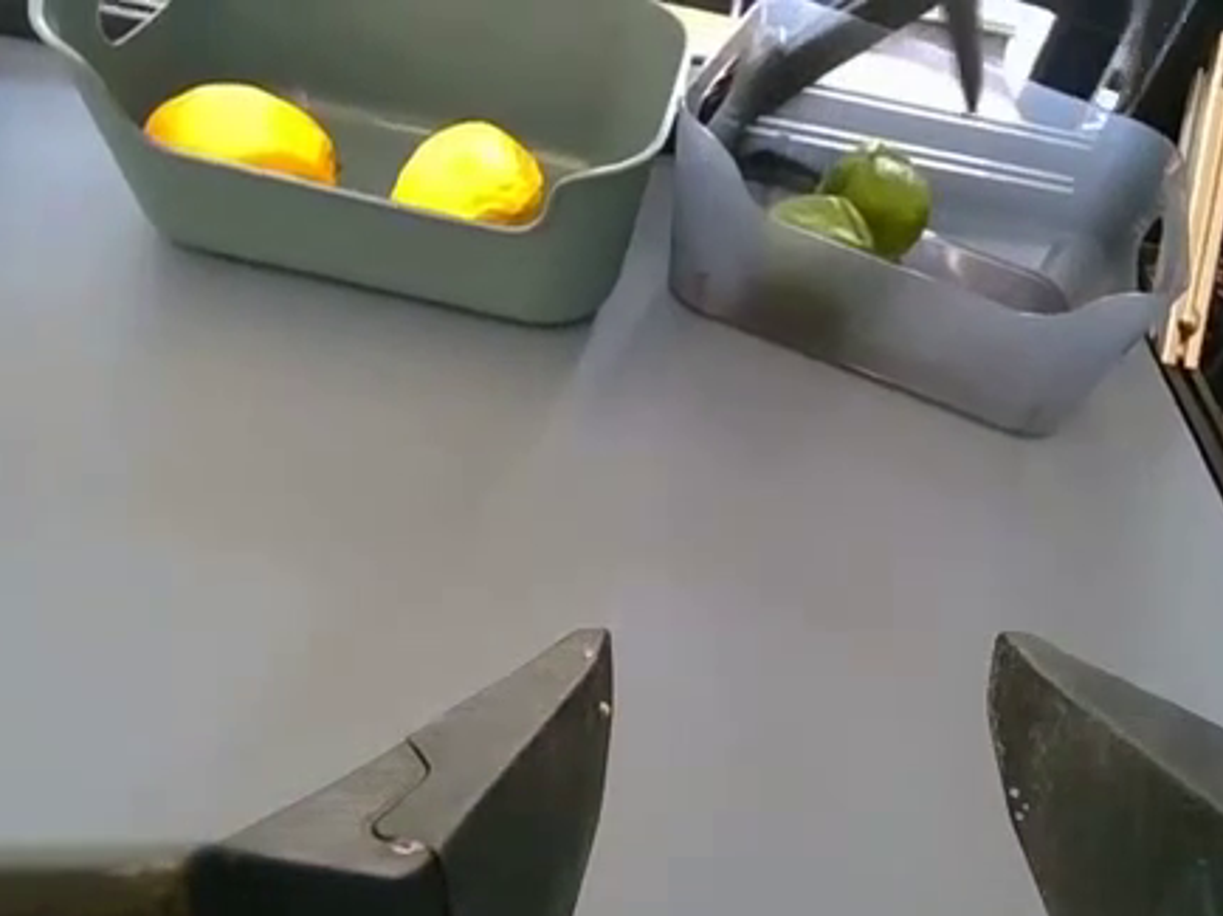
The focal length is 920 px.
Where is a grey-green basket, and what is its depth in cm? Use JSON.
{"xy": [559, 69], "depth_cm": 39.1}
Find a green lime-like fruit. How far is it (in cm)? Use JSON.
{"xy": [872, 178], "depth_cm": 39.1}
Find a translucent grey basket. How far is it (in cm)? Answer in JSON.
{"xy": [998, 322], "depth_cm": 34.1}
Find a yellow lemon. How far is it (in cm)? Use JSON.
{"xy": [240, 125], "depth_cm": 31.9}
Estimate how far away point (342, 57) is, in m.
0.391
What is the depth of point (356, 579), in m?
0.269
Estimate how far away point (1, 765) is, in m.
0.217
